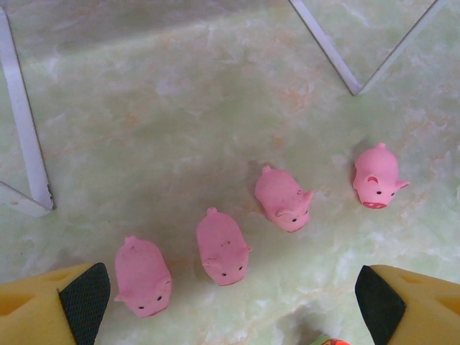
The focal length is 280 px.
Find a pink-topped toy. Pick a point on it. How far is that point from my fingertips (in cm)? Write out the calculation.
Where the fingertips would meet: pixel (233, 260), depth ≈ 9.5 cm
Pink-topped toy: pixel (376, 183), depth ≈ 20.7 cm
Forward = object depth − fingertip depth = 20.7 − 9.5 = 11.2 cm
Right of the fingertips ≈ 10.7 cm
Down from the fingertips ≈ -2.1 cm
Total distance = √(forward² + right² + down²) = √(11.2² + 10.7² + (-2.1)²) = 15.6 cm
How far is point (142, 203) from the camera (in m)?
0.208
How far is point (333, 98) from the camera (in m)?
0.263
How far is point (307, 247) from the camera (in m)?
0.209
